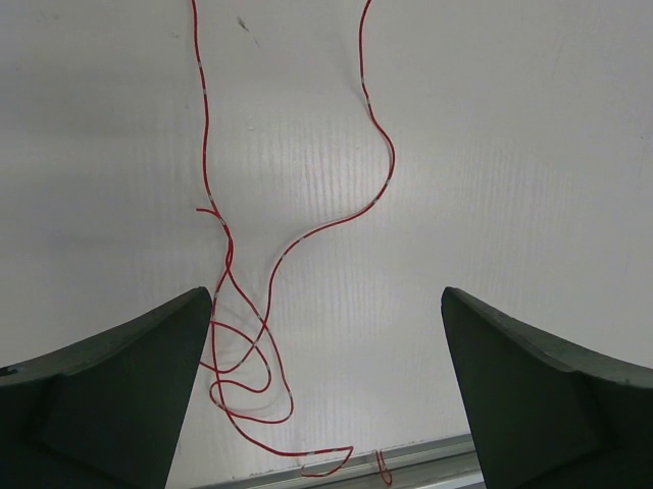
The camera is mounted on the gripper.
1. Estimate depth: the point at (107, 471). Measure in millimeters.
Approximately 83 mm.
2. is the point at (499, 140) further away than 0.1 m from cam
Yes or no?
yes
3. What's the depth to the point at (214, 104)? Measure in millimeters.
About 207 mm.
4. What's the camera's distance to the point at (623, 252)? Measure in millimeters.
314 mm.
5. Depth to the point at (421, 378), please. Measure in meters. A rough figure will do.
About 0.28 m from the camera.
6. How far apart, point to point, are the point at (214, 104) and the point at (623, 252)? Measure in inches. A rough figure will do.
I get 13 in.
